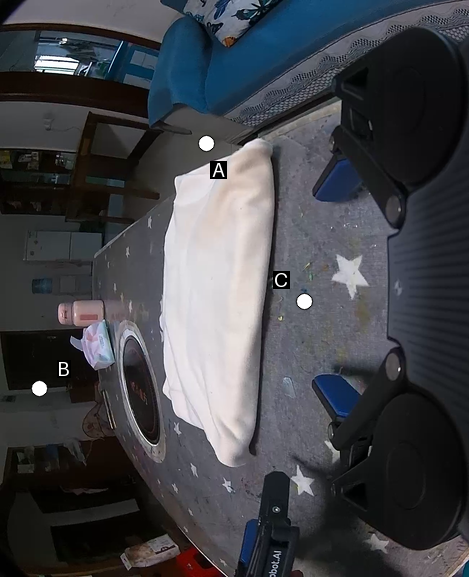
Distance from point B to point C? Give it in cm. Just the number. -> 529.2
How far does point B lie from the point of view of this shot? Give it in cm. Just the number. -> 344.5
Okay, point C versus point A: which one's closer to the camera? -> point C
